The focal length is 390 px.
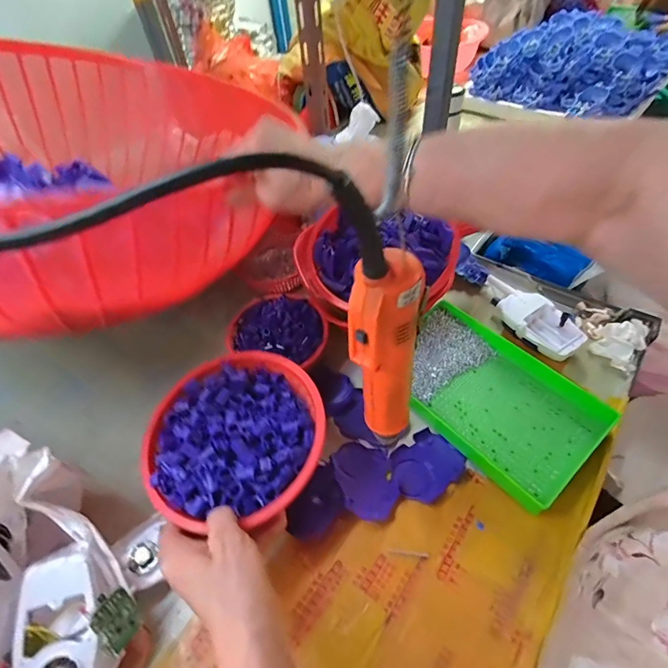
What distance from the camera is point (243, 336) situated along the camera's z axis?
1.709ft

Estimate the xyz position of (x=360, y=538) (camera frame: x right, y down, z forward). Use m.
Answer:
(0.027, 0.210, 0.397)

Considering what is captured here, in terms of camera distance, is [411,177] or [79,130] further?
[79,130]

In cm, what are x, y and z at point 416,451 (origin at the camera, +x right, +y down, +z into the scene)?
(9.4, 13.5, 44.5)

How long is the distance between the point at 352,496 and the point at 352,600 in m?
0.091

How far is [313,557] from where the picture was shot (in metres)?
0.391

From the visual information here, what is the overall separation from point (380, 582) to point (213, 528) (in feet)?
0.588

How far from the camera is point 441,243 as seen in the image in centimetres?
46.9

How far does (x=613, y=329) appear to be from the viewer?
0.509 m

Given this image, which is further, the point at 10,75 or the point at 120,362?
the point at 10,75

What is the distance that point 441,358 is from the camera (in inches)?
19.65

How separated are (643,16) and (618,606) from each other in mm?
1798

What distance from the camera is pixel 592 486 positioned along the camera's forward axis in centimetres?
40.1

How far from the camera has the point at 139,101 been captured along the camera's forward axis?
73.9 centimetres

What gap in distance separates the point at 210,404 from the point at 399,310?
10.95 inches

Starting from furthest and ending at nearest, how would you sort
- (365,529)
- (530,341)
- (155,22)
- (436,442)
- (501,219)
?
(155,22), (530,341), (436,442), (365,529), (501,219)

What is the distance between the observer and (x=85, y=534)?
337 millimetres

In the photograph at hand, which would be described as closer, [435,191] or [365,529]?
[435,191]

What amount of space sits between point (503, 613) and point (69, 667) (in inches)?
14.42

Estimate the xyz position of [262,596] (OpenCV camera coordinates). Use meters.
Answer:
(-0.050, 0.184, 0.272)

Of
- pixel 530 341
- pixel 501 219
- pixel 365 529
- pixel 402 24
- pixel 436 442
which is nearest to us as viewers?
pixel 501 219

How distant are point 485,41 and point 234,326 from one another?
51.31 inches

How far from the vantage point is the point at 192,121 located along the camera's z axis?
0.779 meters
